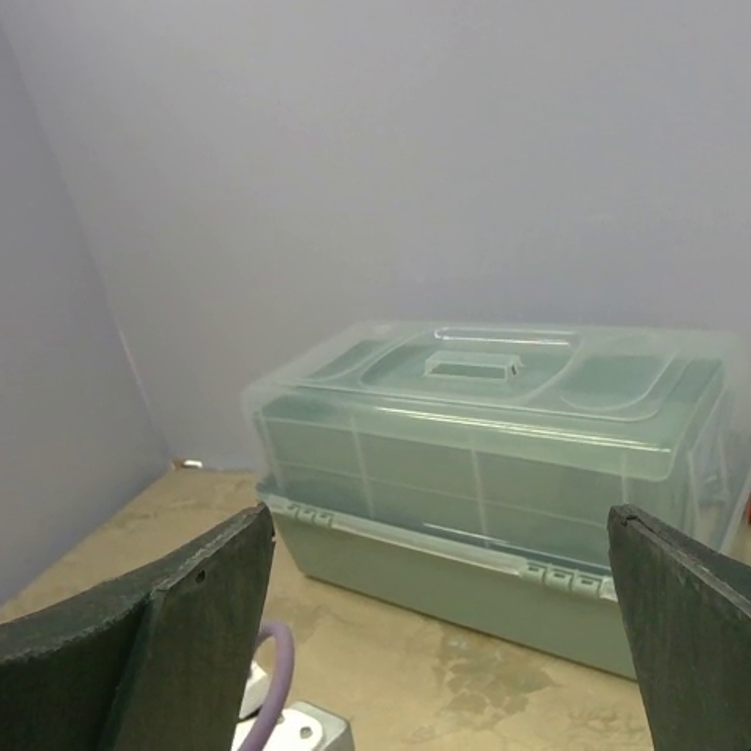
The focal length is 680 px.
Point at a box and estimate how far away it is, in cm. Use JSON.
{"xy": [457, 438], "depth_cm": 48.8}
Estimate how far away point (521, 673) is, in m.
0.536
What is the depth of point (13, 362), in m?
0.804
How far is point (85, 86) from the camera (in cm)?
78.7
